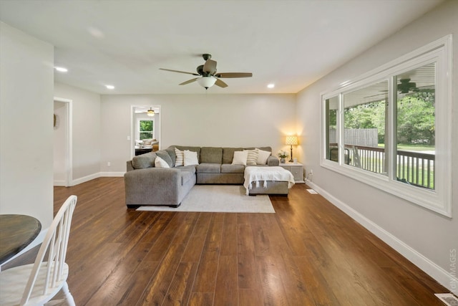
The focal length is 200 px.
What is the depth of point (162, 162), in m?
3.92
